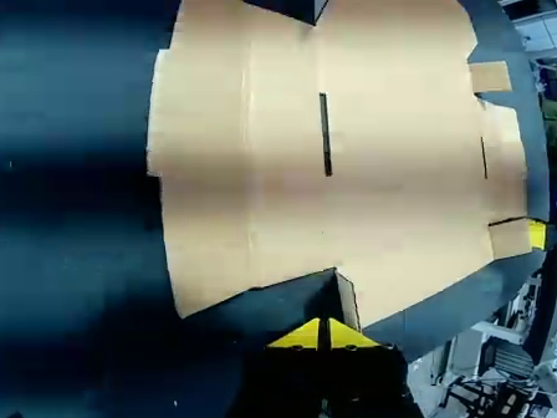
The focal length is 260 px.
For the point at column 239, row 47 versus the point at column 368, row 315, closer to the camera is the point at column 239, row 47.
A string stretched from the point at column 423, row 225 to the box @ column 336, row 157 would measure 0.081m.
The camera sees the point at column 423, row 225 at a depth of 0.156m.
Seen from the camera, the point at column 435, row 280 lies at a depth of 0.161m.
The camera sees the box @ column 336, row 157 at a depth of 0.129m.
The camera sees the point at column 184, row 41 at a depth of 0.098m.
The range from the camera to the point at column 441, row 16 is 0.180m.
